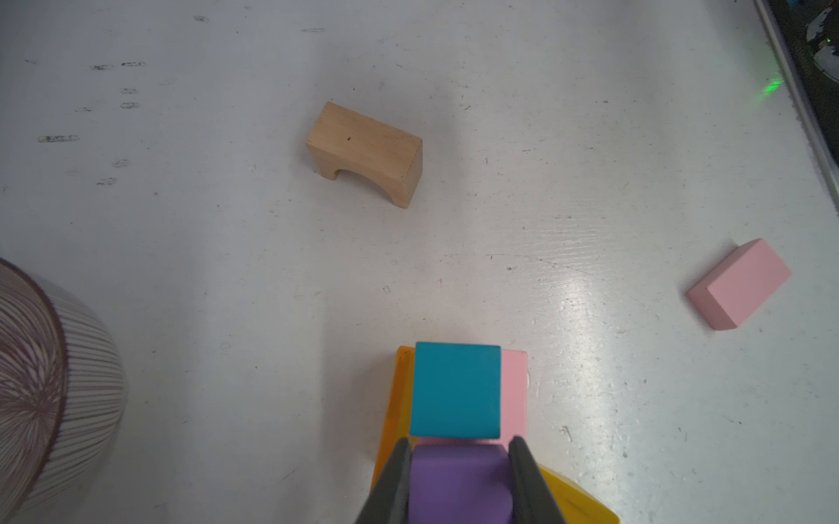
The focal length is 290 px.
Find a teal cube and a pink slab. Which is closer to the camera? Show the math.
Teal cube: at (455, 405), depth ≈ 9.8 cm
Pink slab: at (753, 271), depth ≈ 18.9 cm
Depths: 9.8 < 18.9
Closer to the camera: teal cube
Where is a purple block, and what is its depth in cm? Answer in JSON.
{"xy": [461, 477], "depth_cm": 8.5}
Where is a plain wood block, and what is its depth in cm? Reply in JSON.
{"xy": [351, 143], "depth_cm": 16.6}
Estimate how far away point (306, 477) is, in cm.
15.3
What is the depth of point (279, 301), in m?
0.172
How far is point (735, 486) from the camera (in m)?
0.171
